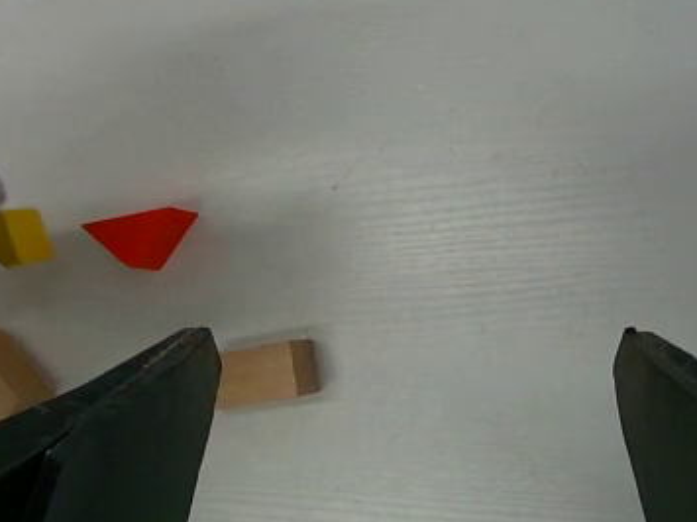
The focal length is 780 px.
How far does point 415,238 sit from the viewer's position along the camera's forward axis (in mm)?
338

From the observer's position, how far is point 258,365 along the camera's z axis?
0.333m

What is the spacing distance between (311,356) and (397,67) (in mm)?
135

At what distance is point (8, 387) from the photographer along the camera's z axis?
0.375 metres

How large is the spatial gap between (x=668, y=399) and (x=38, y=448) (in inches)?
3.35

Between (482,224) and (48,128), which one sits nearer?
(482,224)

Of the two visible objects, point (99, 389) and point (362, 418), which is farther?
point (362, 418)

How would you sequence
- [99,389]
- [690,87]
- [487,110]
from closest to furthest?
[99,389], [690,87], [487,110]

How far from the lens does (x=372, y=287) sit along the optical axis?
343mm

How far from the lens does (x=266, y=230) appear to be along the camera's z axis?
363 mm

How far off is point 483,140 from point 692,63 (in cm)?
9.1

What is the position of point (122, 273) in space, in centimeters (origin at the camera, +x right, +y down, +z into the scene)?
(-10.9, 0.6, 38.6)

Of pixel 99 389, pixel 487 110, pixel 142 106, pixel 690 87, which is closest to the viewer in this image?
pixel 99 389

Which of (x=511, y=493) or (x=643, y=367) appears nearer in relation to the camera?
(x=643, y=367)

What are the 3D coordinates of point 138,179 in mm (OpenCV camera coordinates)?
(-102, -40, 387)

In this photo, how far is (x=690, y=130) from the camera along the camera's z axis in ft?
0.995

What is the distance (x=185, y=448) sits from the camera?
5.26 inches

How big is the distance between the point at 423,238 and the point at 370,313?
0.040 meters

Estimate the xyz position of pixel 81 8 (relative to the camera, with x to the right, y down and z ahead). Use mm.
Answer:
(-138, -131, 407)

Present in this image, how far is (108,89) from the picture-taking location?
39.7cm

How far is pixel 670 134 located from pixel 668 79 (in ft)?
0.076

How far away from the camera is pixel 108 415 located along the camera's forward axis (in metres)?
0.103

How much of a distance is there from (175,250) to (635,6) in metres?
0.235
